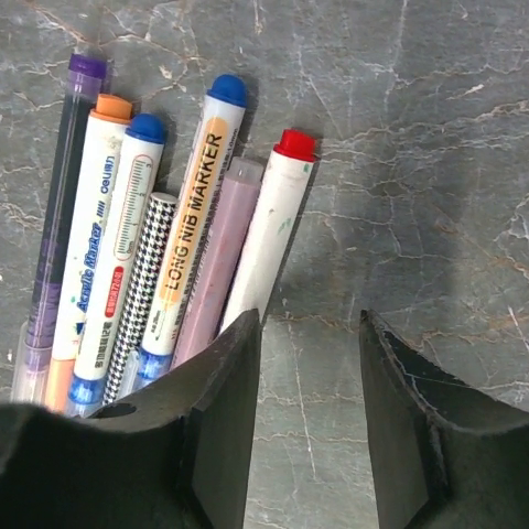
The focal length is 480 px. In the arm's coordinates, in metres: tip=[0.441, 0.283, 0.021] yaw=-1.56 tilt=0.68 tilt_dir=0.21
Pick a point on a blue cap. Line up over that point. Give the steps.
Blue cap: at (228, 88)
Where the gripper would land: (314, 310)
Offset right in the picture ~ -0.024 m
Offset up in the picture ~ 0.068 m
Picture right, in the arm's axes = (cos(yaw), sin(yaw)) = (cos(-1.56), sin(-1.56)) = (0.011, -1.000)
Picture up, in the arm's axes = (-sin(yaw), cos(yaw)) = (1.000, 0.011)
Move = offset right * picture right + offset up * picture up = -0.024 * (0.011, -1.000) + 0.068 * (1.000, 0.011) = (0.068, 0.025) m
New position = tip + move = (0.441, 0.283) + (0.068, 0.025) = (0.509, 0.308) m
Length of the move = sqrt(0.068**2 + 0.025**2) = 0.072 m
Lined up before moving (within 0.02 m)? 0.072 >= 0.02, so no
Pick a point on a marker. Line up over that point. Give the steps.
Marker: at (143, 143)
Where the gripper would land: (314, 310)
Offset right in the picture ~ -0.050 m
Offset up in the picture ~ 0.054 m
Picture right, in the arm's axes = (cos(yaw), sin(yaw)) = (cos(-1.56), sin(-1.56)) = (0.011, -1.000)
Picture up, in the arm's axes = (-sin(yaw), cos(yaw)) = (1.000, 0.011)
Move = offset right * picture right + offset up * picture up = -0.050 * (0.011, -1.000) + 0.054 * (1.000, 0.011) = (0.053, 0.051) m
New position = tip + move = (0.441, 0.283) + (0.053, 0.051) = (0.494, 0.334) m
Length of the move = sqrt(0.053**2 + 0.051**2) = 0.074 m
Lined up before moving (within 0.02 m)? 0.074 >= 0.02, so no
